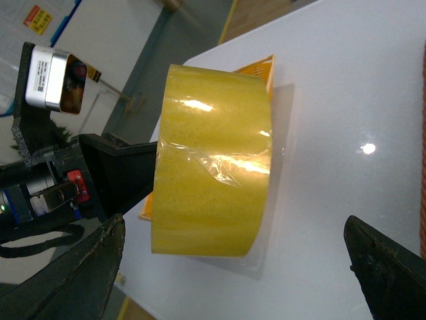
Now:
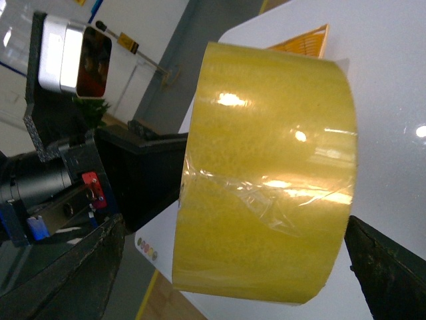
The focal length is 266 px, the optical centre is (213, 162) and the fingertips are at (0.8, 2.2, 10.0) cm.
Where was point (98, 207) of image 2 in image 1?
[81, 200]
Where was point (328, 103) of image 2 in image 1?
[252, 100]
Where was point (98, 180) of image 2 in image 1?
[82, 177]
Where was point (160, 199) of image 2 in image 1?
[134, 193]
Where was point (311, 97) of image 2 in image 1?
[241, 97]
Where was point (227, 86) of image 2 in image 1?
[185, 90]
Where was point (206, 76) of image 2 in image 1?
[170, 84]
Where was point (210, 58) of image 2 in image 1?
[172, 73]
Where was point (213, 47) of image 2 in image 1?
[175, 67]
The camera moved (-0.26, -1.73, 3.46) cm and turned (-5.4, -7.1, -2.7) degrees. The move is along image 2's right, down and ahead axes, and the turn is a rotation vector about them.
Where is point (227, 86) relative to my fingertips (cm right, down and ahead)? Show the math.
In image 1: (185, 90)
Lens distortion: too large to triangulate
Depth by eye ≈ 8.2 cm
Right of the camera = (x - centre x) · depth / focal length = (227 - 213) · 8.2 / 266 = 0.4 cm
Down from the camera = (y - centre y) · depth / focal length = (86 - 162) · 8.2 / 266 = -2.3 cm
Offset = (right, down, depth) - fingertips = (0.4, -2.3, 8.2) - (0.8, 2.2, 10.0) = (-0.4, -4.5, -1.8) cm
Is that point where the fingertips would close? no
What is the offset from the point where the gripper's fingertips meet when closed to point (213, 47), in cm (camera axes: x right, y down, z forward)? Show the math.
In image 1: (175, 67)
Lens distortion: small
Without the rotation = (175, 67) rotated by (5.4, 7.1, 2.7) degrees = (213, 38)
Disparity in y = 38 - 47 = -9 px, too small to triangulate
Depth by eye ≈ 9.1 cm
Right of the camera = (x - centre x) · depth / focal length = (213 - 213) · 9.1 / 266 = 0.0 cm
Down from the camera = (y - centre y) · depth / focal length = (47 - 162) · 9.1 / 266 = -3.9 cm
Offset = (right, down, depth) - fingertips = (0.0, -3.9, 9.1) - (0.8, 2.2, 10.0) = (-0.8, -6.1, -0.9) cm
Is that point where the fingertips would close? no
